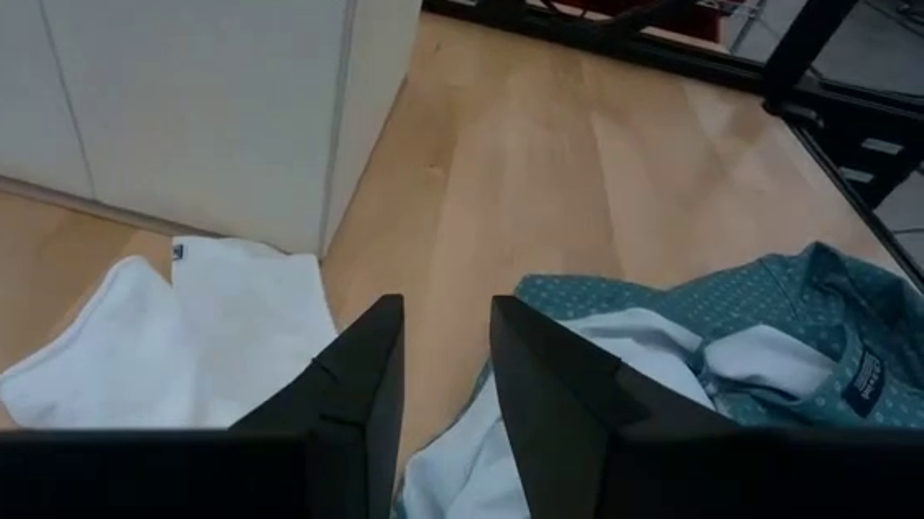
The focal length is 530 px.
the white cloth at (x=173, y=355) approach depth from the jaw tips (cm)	9
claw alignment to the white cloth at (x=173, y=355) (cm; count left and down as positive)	11, 7
